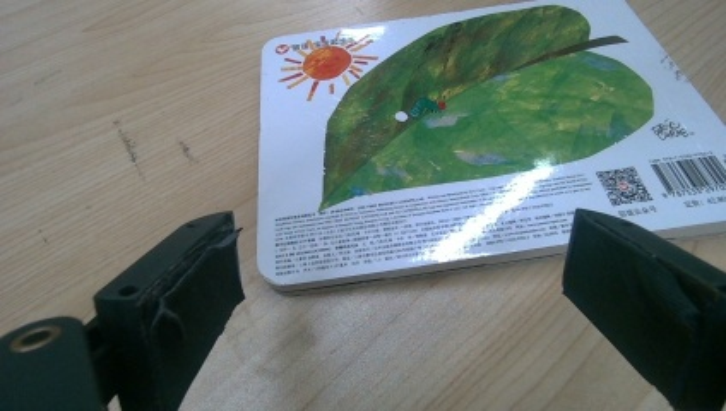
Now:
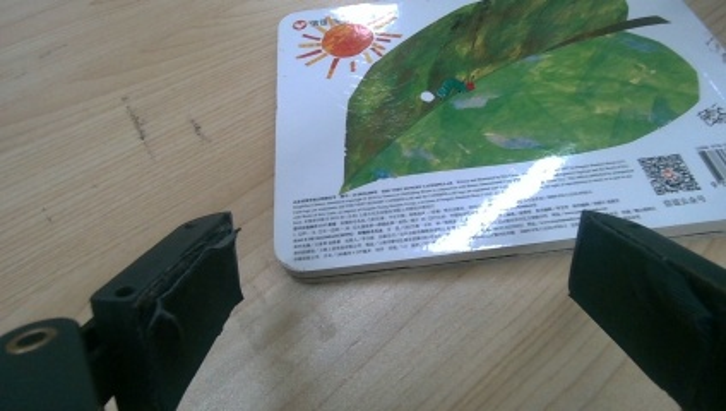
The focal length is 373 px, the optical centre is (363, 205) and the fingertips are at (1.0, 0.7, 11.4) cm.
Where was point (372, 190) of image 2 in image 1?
[349, 207]
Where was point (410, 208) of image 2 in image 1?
[383, 223]
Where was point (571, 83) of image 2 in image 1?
[535, 101]
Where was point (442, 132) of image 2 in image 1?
[415, 150]
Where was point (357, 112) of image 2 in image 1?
[335, 132]
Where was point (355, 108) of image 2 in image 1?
[333, 129]
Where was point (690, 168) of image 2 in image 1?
[644, 180]
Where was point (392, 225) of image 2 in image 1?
[367, 240]
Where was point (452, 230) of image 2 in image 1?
[423, 243]
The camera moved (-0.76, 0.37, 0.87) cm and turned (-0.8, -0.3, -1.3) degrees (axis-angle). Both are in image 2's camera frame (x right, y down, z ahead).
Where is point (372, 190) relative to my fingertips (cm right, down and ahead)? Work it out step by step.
Match in image 1: (349, 207)
Lens distortion: small
Corrected for the turn = (349, 207) rotated by (0.8, 0.3, 1.3) degrees = (351, 201)
Disparity in x = 351 - 372 = -21 px
Pixels from centre = 351 - 363 = -12 px
Depth = (focal length * move right - pixels from centre * move ahead) / disparity = (373 * (-0.76) - (-12) * 0.87) / (-21) = (-283.48 - (-10.44)) / (-21) = -273.04 / (-21) = 13.0 cm
Right of the camera = (x - centre x) * depth / focal length = (372 - 363) * 13.0 / 373 = 0.3 cm
Down from the camera = (y - centre y) * depth / focal length = (190 - 205) * 13.0 / 373 = -0.5 cm
From the fingertips = (right, down, depth) - fingertips = (0.3, -0.5, 13.0) - (1.0, 0.7, 11.4) = (-0.7, -1.2, 1.6) cm
Between the fingers? no
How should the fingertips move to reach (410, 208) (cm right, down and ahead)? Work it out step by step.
Match in image 1: (383, 223)
Lens distortion: small
Corrected for the turn = (383, 223) rotated by (0.8, 0.3, 1.3) degrees = (385, 218)
Disparity in x = 385 - 410 = -25 px
Pixels from centre = 385 - 363 = 22 px
Depth = (focal length * move right - pixels from centre * move ahead) / disparity = (373 * (-0.76) - 22 * 0.87) / (-25) = (-283.48 - 19.14) / (-25) = -302.62 / (-25) = 12.1 cm
Right of the camera = (x - centre x) * depth / focal length = (410 - 363) * 12.1 / 373 = 1.5 cm
Down from the camera = (y - centre y) * depth / focal length = (208 - 205) * 12.1 / 373 = 0.1 cm
From the fingertips = (right, down, depth) - fingertips = (1.5, 0.1, 12.1) - (1.0, 0.7, 11.4) = (0.5, -0.6, 0.7) cm
Between the fingers? maybe
